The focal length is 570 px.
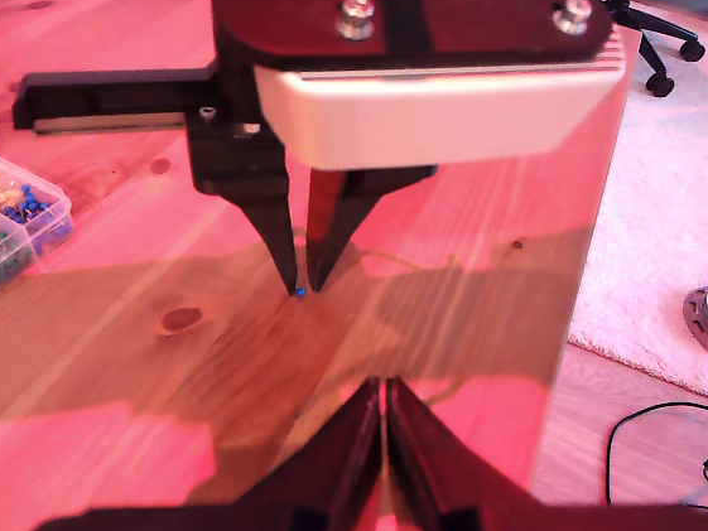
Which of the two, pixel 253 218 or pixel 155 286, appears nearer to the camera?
pixel 253 218

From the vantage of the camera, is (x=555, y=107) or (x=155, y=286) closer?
(x=555, y=107)

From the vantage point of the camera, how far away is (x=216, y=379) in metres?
0.220

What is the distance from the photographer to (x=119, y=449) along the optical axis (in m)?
0.199

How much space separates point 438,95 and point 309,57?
0.88 inches

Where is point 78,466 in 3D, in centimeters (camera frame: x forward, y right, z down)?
(19.3, -9.2, 6.7)

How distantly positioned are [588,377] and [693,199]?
67.4cm

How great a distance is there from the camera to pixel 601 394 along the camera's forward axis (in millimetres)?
998

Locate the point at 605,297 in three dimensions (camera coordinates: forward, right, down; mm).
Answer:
(1150, 508, 64)

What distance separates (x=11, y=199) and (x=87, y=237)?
0.037m

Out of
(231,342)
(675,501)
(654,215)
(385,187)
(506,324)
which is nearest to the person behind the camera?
(385,187)

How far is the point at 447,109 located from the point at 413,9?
0.017m

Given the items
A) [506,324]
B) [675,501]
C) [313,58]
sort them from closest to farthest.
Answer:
[313,58], [506,324], [675,501]

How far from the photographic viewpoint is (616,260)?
1.228m

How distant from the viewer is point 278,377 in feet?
0.733

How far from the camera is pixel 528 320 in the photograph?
0.256 meters

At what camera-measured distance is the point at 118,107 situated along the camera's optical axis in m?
0.172

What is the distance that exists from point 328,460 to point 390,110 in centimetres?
5.9

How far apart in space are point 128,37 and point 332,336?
27.5cm

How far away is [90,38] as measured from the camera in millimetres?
382

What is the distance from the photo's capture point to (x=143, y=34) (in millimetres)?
392

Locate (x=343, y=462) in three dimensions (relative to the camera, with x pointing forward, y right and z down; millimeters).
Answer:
(92, -2, 32)
